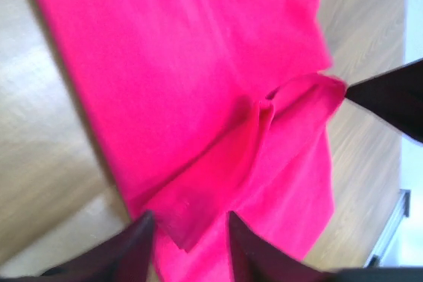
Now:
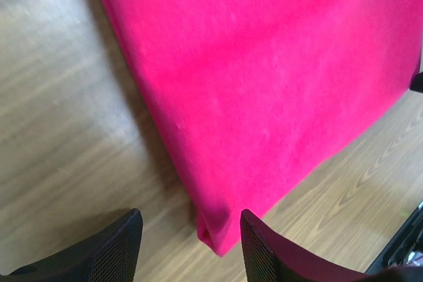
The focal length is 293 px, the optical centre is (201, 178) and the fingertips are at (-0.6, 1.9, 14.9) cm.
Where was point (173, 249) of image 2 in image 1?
out of view
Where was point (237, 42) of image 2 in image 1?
[220, 250]
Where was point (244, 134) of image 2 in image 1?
out of view
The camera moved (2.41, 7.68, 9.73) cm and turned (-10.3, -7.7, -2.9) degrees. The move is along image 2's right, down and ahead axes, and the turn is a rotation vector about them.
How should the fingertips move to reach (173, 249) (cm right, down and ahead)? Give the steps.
In image 1: out of view, so can't triangulate
Depth ≈ 17.6 cm
Right of the camera = (x − centre x) × depth / focal length = (173 − 201) × 17.6 / 293 = -1.7 cm
Down from the camera = (y − centre y) × depth / focal length = (249 − 178) × 17.6 / 293 = 4.3 cm
From the fingertips = (right, down, depth) − fingertips = (-1.7, 4.3, 17.6) − (-0.6, 1.9, 14.9) = (-1.1, 2.4, 2.7) cm
Would the fingertips close on that exact spot? no
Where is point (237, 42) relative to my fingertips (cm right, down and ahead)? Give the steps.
In image 1: (220, 250)
Lens distortion: small
With the camera's turn undone = (220, 250) rotated by (10.3, 7.7, 2.9) degrees = (257, 198)
Disparity in y = 198 − 42 = 156 px
Pixels from centre = 198 − 178 = 20 px
Depth = (focal length × move down − pixels from centre × move ahead) / disparity = (293 × 7.68 − 20 × 9.73) / 156 = (2250.24 − 194.6) / 156 = 2055.64 / 156 = 13.2 cm
Right of the camera = (x − centre x) × depth / focal length = (237 − 201) × 13.2 / 293 = 1.6 cm
Down from the camera = (y − centre y) × depth / focal length = (42 − 178) × 13.2 / 293 = -6.1 cm
From the fingertips = (right, down, depth) − fingertips = (1.6, -6.1, 13.2) − (-0.6, 1.9, 14.9) = (2.2, -8.0, -1.7) cm
Would the fingertips close on that exact spot? no
